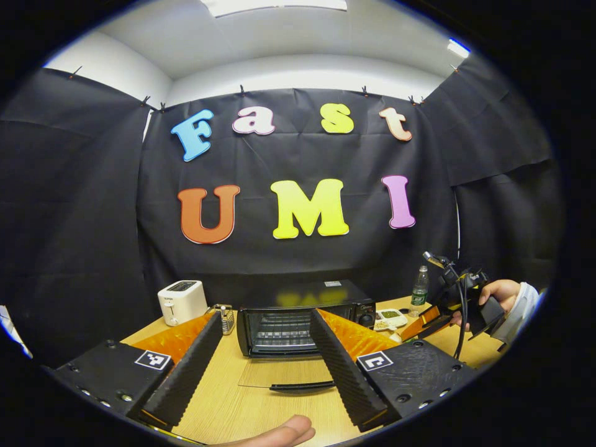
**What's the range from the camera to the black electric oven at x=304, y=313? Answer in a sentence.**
Judging by eye, the black electric oven at x=304, y=313 is 41.3 centimetres from the camera.

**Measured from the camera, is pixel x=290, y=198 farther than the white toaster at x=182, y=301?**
Yes

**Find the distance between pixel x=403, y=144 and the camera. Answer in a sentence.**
The depth of pixel x=403, y=144 is 96.8 centimetres.

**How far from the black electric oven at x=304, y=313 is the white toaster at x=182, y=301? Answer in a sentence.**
A string stretched from the white toaster at x=182, y=301 to the black electric oven at x=304, y=313 would measure 41.7 centimetres.

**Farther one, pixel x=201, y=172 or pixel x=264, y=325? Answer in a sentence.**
Comparing pixel x=264, y=325 and pixel x=201, y=172, the more distant object is pixel x=201, y=172.

